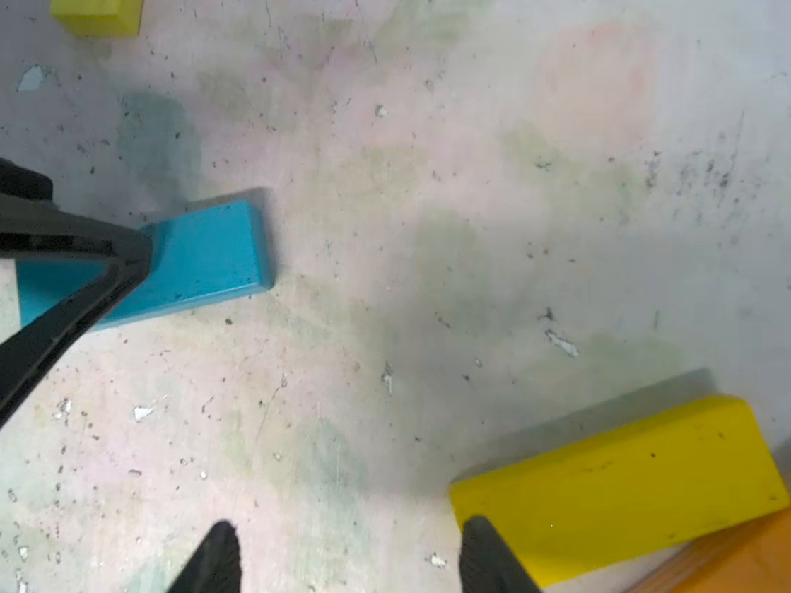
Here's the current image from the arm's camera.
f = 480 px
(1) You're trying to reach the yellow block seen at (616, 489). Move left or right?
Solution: right
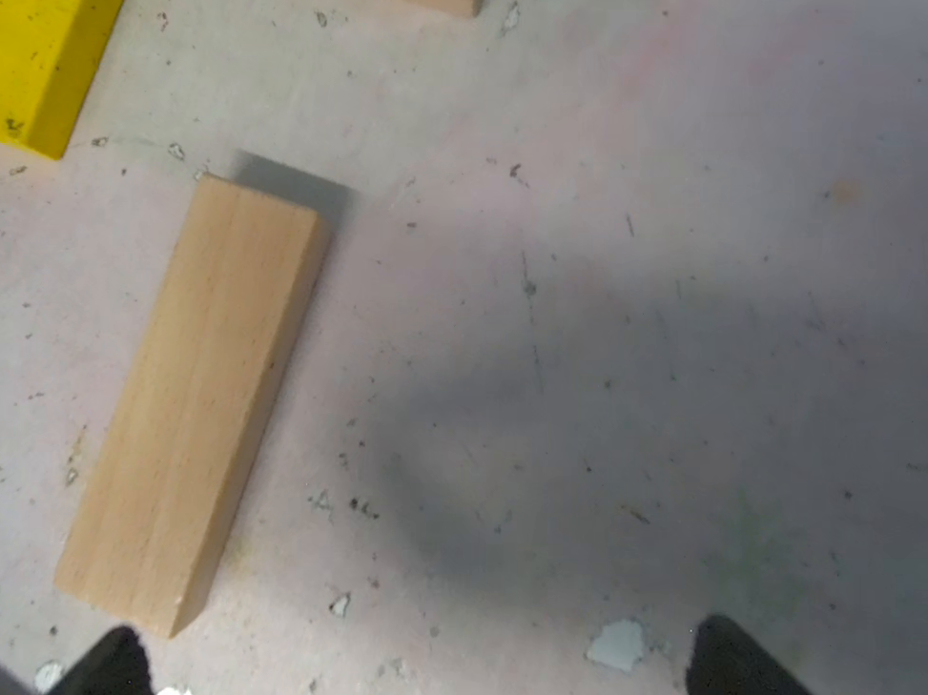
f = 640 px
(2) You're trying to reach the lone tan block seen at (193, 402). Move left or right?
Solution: left
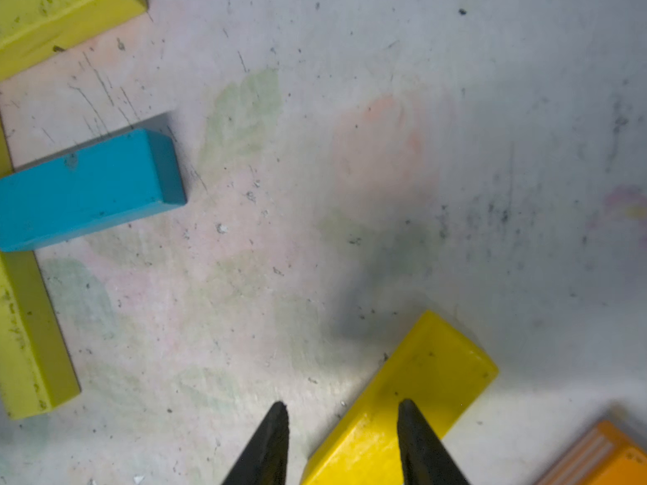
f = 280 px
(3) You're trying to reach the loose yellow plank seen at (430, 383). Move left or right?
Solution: right
